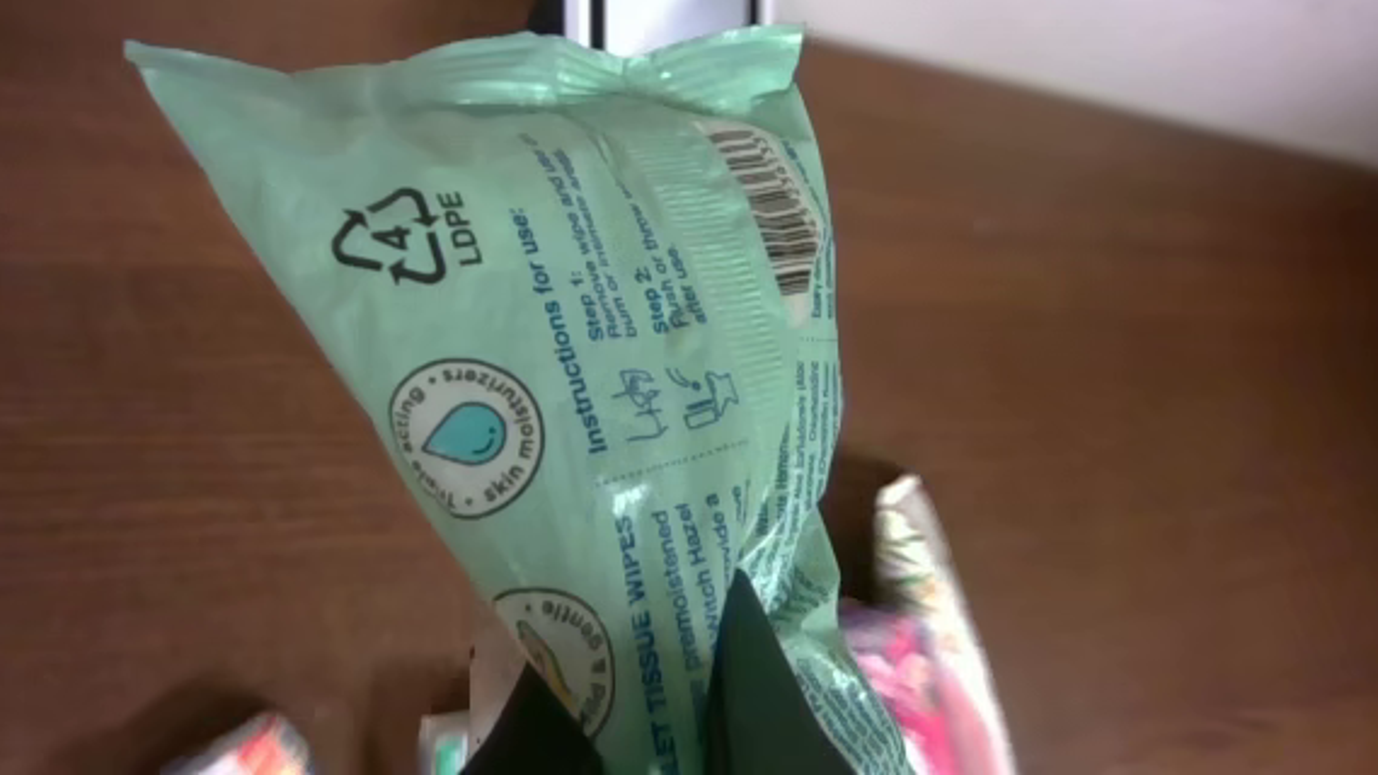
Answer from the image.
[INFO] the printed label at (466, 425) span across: 14 mm.
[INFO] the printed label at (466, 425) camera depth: 70 mm.
